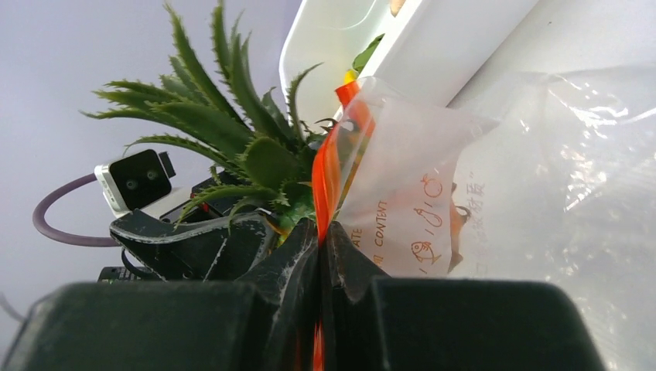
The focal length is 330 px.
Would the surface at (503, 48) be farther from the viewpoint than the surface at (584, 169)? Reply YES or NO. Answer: YES.
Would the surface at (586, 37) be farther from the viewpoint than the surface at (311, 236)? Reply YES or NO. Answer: YES.
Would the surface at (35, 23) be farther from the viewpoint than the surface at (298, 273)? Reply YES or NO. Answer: YES.
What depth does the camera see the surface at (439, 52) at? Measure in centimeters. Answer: 33.7
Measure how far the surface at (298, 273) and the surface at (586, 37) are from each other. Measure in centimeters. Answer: 35.0
